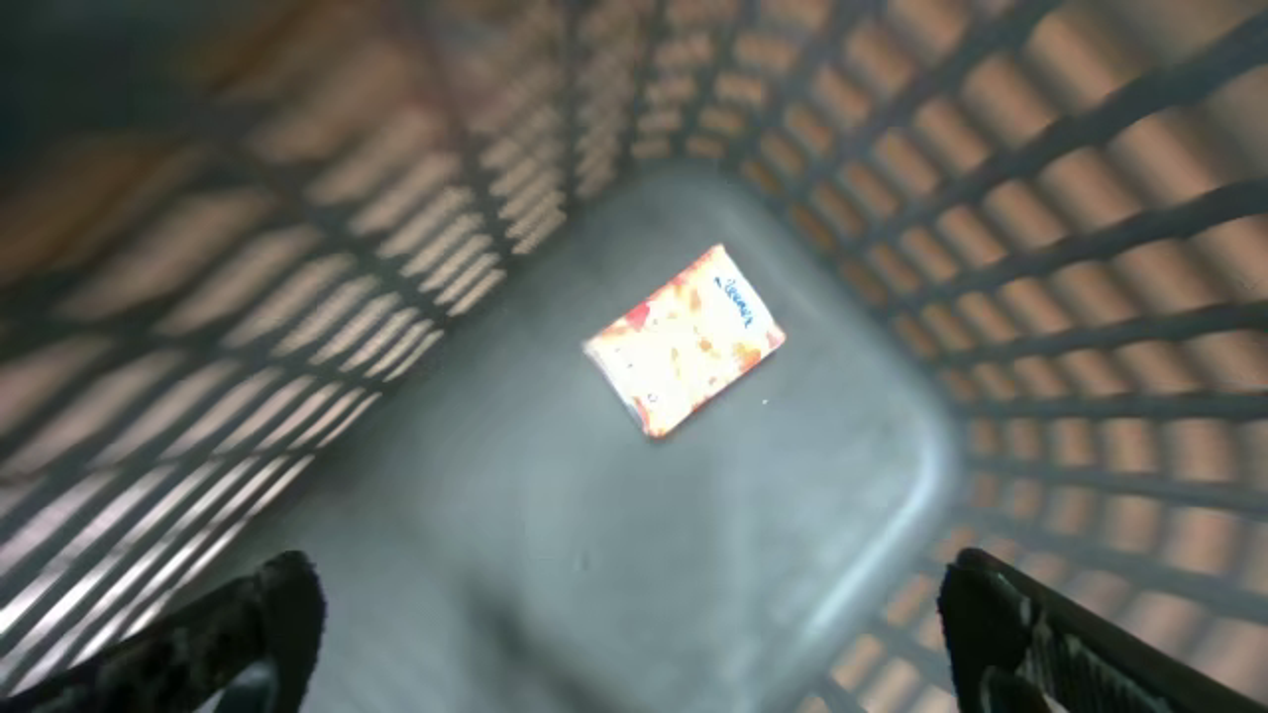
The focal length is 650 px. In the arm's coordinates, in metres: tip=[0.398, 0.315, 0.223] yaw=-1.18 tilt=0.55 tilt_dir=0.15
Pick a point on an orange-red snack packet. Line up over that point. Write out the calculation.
Orange-red snack packet: at (698, 333)
Where the gripper would land: (568, 462)
Offset right in the picture ~ 0.062 m
Offset up in the picture ~ 0.062 m
Picture right, in the arm's axes = (cos(yaw), sin(yaw)) = (cos(-1.18), sin(-1.18)) = (0.381, -0.925)
Picture up, in the arm's axes = (-sin(yaw), cos(yaw)) = (0.925, 0.381)
Move = offset right * picture right + offset up * picture up = 0.062 * (0.381, -0.925) + 0.062 * (0.925, 0.381) = (0.081, -0.034) m
New position = tip + move = (0.398, 0.315) + (0.081, -0.034) = (0.479, 0.281) m
Length of the move = sqrt(0.081**2 + (-0.034)**2) = 0.088 m
Lined up already (within 0.02 m)? 0.088 >= 0.02, so no
